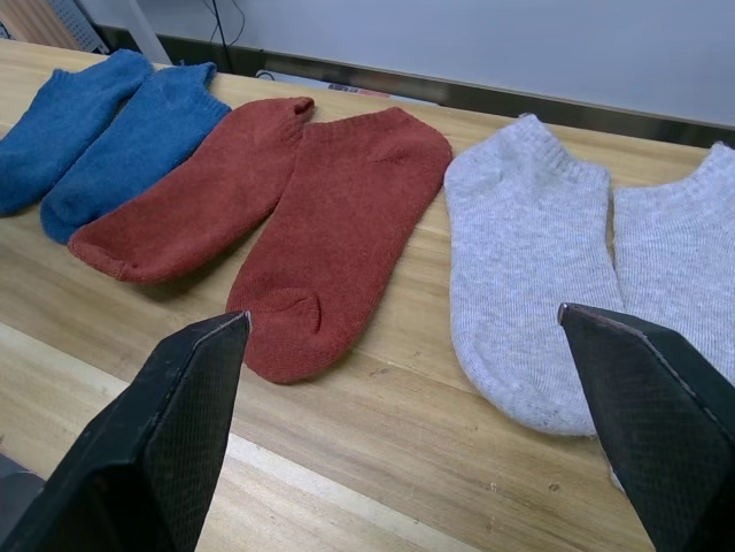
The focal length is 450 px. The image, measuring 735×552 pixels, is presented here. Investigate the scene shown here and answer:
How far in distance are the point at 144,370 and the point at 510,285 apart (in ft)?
0.64

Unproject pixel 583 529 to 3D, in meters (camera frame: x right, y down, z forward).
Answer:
(0.084, 0.100, 0.173)

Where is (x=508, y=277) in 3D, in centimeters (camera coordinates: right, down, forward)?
(7.3, 0.2, 23.4)

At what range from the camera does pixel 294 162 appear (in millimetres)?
318

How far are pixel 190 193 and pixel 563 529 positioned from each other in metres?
0.29

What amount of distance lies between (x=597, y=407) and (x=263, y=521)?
0.17 m

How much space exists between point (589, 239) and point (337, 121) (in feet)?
0.60

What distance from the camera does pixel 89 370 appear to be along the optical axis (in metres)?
0.26

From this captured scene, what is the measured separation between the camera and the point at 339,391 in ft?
0.73

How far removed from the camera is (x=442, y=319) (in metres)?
0.24

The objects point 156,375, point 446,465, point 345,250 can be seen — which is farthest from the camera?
point 345,250

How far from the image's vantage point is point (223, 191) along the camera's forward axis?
31.1 centimetres

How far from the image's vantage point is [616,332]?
0.08m

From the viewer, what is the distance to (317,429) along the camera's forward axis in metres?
0.21

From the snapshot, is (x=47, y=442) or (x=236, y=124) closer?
(x=47, y=442)

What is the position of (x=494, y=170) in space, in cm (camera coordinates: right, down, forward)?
(7.8, -6.3, 27.8)

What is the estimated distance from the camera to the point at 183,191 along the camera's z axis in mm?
310

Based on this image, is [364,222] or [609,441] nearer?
[609,441]

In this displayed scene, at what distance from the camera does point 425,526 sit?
0.19 m

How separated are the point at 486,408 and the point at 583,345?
0.12 metres

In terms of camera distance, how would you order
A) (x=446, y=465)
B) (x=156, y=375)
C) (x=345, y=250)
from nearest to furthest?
(x=156, y=375), (x=446, y=465), (x=345, y=250)

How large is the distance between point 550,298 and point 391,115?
16.9cm

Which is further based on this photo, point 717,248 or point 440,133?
point 440,133
